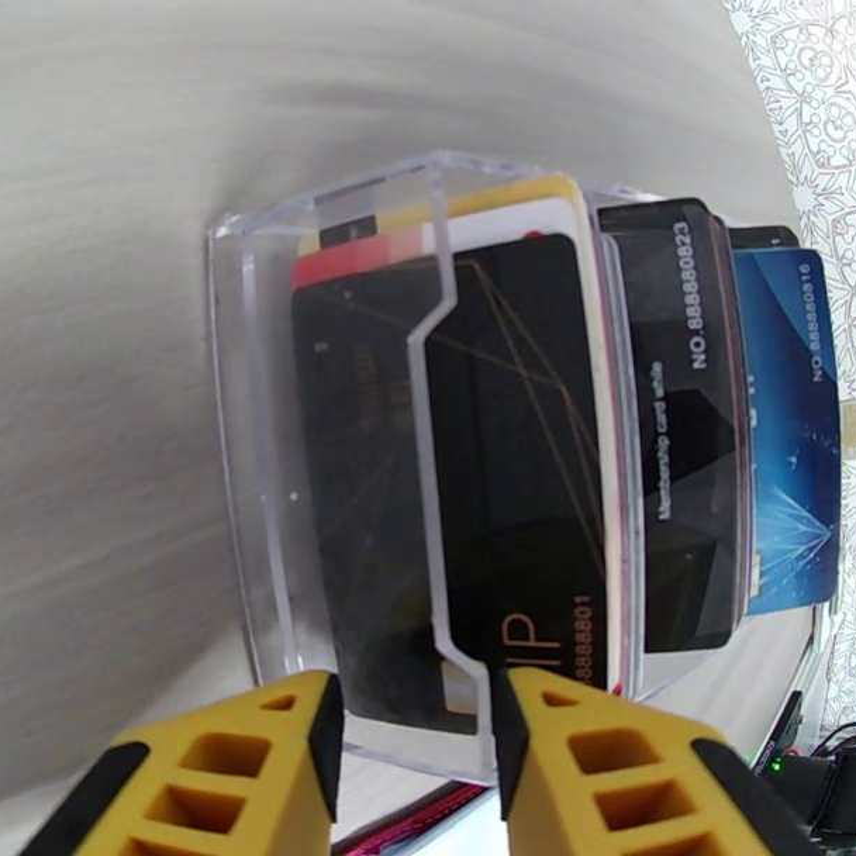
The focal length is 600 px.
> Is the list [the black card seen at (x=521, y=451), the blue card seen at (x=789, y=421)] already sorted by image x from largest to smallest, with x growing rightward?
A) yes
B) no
B)
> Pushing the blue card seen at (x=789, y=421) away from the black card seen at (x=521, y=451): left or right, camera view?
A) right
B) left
A)
